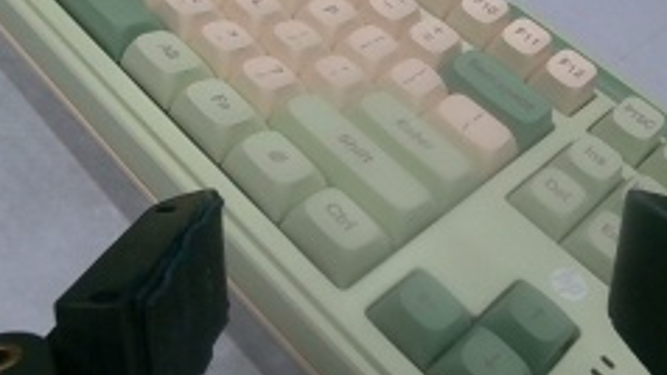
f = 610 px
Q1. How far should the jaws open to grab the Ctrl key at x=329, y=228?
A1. 2 centimetres

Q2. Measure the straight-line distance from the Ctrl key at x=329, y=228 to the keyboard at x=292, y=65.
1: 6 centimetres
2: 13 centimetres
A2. 1

